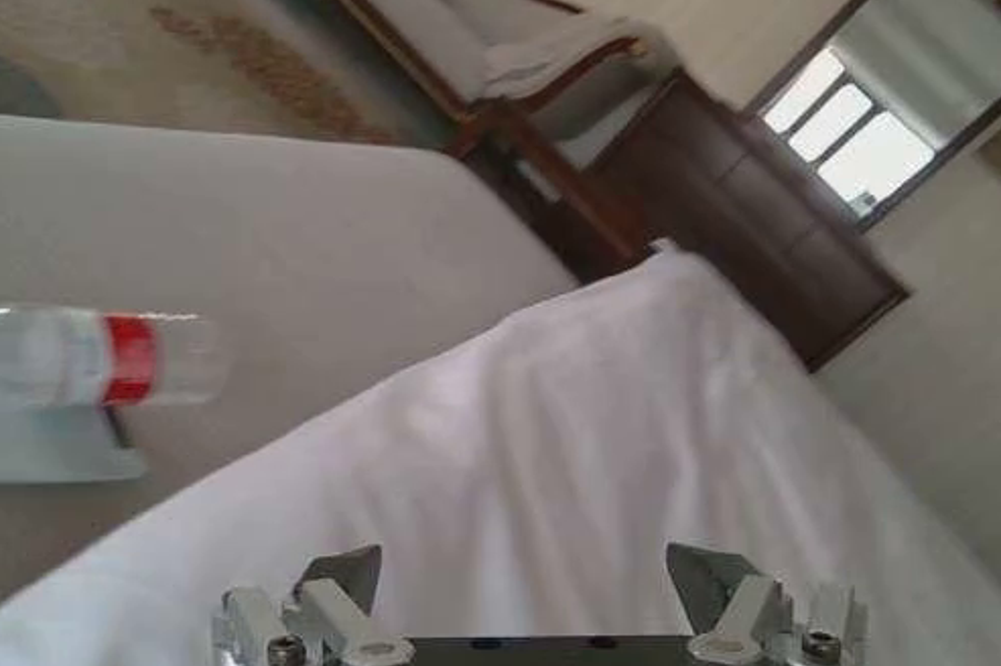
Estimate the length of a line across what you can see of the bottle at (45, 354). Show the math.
Actual size ≈ 6.0 cm
Edges: (45, 307), (45, 407)
Size in the image = 407 − 307 = 100 px
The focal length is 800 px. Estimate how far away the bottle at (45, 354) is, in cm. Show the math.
Distance from the camera = focal length × actual size / size in the image = 800 × 6.0 / 100 = 48.0 cm
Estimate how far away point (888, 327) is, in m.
3.261
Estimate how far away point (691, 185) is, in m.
2.978
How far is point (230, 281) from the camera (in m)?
0.756
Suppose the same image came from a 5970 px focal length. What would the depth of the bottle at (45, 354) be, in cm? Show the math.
Distance from the camera = focal length × actual size / size in the image = 5970 × 6.0 / 100 = 358.2 cm
